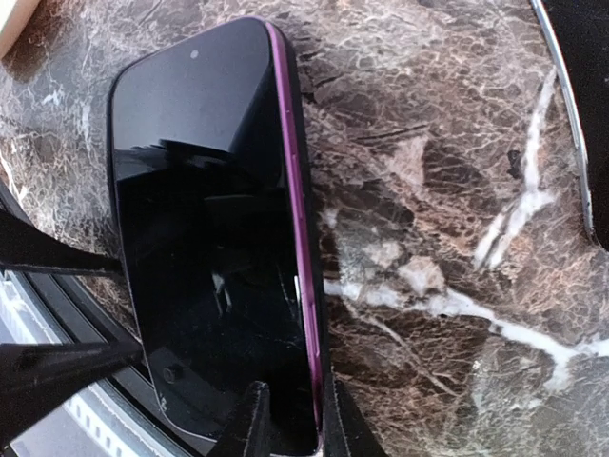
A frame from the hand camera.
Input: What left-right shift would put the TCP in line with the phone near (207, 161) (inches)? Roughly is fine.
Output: Should be 1 in to the left.
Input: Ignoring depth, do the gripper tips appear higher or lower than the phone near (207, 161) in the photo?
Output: The gripper tips are lower in the photo.
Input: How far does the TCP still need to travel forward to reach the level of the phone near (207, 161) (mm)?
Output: Estimated 29 mm.
